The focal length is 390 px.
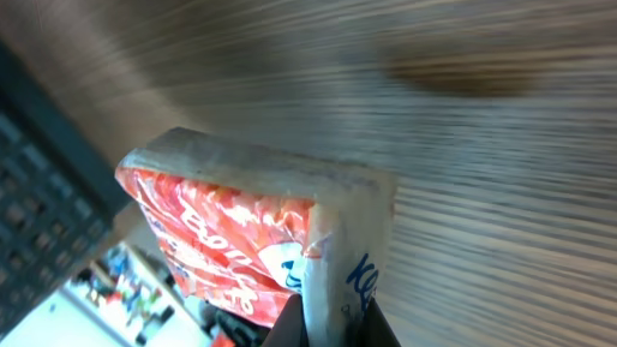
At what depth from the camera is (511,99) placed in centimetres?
9.8

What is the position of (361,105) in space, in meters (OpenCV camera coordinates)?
(0.019, -0.024, 0.135)

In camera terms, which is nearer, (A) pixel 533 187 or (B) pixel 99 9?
(A) pixel 533 187

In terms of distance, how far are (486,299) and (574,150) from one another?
0.090 m

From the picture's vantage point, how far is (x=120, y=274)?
1.924 m

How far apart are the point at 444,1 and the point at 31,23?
0.322 metres

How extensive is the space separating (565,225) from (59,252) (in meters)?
0.469

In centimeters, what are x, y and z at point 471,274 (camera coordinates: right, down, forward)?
(6.8, 4.2, 15.8)

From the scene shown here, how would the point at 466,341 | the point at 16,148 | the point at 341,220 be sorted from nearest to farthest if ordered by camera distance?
1. the point at 341,220
2. the point at 466,341
3. the point at 16,148

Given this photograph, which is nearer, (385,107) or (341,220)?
(341,220)

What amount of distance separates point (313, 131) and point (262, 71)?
0.032m

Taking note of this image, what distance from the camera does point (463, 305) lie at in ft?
0.582

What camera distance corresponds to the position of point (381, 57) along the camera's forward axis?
0.383ft

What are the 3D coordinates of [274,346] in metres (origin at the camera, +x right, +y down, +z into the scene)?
(-0.006, 0.030, 0.067)

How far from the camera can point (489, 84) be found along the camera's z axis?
100 mm

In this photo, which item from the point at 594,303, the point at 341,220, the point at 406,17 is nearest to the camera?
the point at 341,220

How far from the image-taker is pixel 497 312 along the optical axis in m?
0.164

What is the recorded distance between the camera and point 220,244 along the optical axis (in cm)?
9.9

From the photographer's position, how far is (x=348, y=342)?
0.077 meters

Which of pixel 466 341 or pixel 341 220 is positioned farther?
pixel 466 341

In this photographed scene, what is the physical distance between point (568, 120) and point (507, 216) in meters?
0.043

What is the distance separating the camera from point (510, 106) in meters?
0.100

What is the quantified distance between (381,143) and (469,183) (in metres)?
0.034
